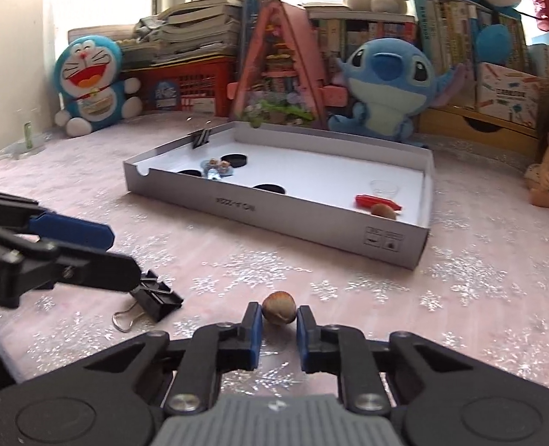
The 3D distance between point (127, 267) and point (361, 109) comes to 416 mm.
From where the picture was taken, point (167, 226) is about 264 mm away.
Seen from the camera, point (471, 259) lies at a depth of 223 mm.
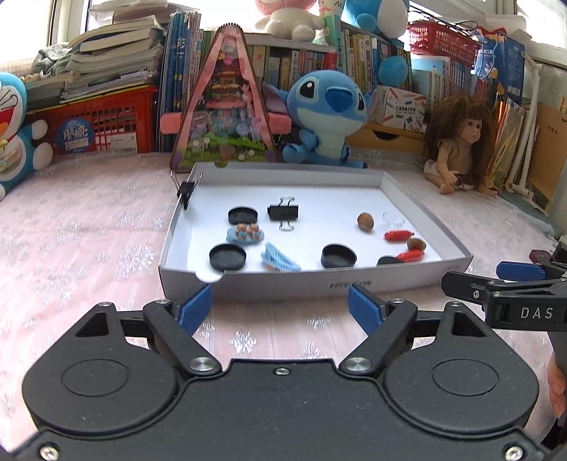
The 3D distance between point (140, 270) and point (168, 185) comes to 180 mm.
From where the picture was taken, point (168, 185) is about 357 mm away.
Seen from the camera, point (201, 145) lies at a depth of 406 mm.
